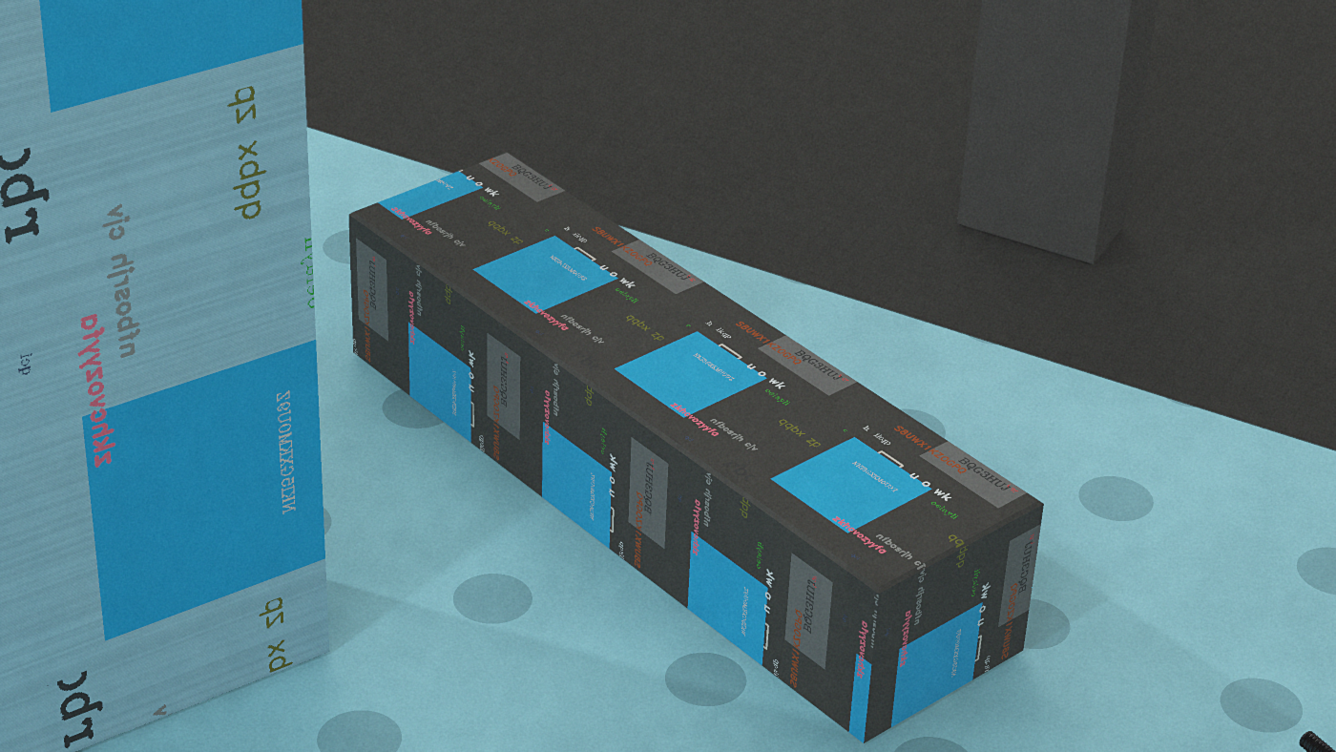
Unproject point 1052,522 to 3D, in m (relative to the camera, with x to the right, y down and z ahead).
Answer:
(0.086, 0.033, 0.630)

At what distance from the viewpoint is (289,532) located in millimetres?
560

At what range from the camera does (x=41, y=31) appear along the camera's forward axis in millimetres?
470

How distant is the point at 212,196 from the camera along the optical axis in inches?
19.97

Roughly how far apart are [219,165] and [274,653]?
0.385ft

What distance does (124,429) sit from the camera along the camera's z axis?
0.522 metres

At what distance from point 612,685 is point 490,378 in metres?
0.086

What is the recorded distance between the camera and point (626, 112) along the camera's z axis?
2563mm

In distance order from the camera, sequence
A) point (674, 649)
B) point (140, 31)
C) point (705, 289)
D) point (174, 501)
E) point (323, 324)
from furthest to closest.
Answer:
point (323, 324)
point (705, 289)
point (674, 649)
point (174, 501)
point (140, 31)

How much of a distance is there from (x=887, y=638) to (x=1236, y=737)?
0.078 metres

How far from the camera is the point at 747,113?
8.429 ft

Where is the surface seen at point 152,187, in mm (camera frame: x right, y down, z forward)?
(-92, -34, 499)

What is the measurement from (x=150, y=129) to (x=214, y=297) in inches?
1.57

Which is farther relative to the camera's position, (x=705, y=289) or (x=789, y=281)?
(x=789, y=281)

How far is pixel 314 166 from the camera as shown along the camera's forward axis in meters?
0.747

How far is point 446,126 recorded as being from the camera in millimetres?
2529

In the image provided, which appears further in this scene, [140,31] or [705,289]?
[705,289]

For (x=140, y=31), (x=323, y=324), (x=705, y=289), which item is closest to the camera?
(x=140, y=31)

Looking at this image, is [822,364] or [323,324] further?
[323,324]

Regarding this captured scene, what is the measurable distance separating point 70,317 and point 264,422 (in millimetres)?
53

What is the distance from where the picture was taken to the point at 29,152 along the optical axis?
48.0 centimetres

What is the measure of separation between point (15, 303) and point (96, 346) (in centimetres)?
2.0

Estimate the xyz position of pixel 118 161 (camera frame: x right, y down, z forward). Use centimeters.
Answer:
(-9.7, -3.8, 49.2)
